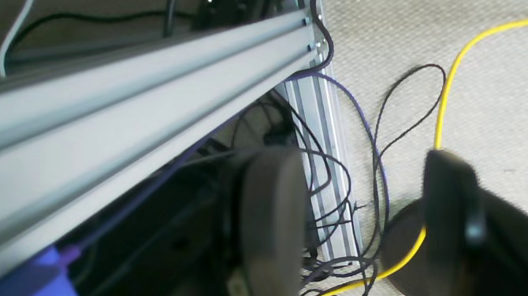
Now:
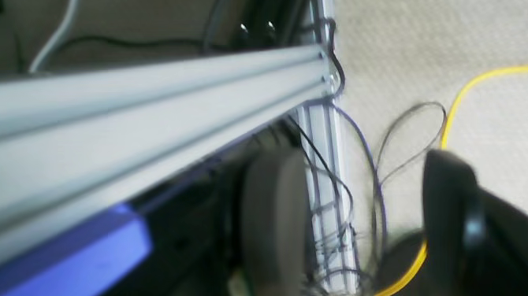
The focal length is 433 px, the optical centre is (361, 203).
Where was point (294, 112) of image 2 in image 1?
[280, 86]
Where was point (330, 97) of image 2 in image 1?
[319, 66]
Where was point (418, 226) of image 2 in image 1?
[423, 195]
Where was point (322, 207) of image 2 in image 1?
[320, 186]
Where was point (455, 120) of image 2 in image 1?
[457, 81]
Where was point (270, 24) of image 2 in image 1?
out of view
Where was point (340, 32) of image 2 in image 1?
out of view
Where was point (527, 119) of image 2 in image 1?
out of view
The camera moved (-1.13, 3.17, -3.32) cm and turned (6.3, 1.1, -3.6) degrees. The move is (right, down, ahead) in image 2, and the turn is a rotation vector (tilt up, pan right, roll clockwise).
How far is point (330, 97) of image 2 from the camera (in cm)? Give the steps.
Same point in image 1: (319, 66)
Lens distortion: small
Corrected for the turn = (319, 66) rotated by (-6.3, -1.1, 3.6) degrees = (319, 114)
Disparity in y = 114 - 97 = 17 px
Pixels from centre = 114 - 203 = -89 px
Depth = (focal length * move down - pixels from centre * move ahead) / disparity = (433 * 3.17 - (-89) * (-3.32)) / 17 = (1372.61 - 295.48) / 17 = 1077.13 / 17 = 63.4 cm
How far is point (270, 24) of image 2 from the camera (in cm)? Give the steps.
Same point in image 1: out of view, so can't triangulate
Depth ~ 43.7 cm
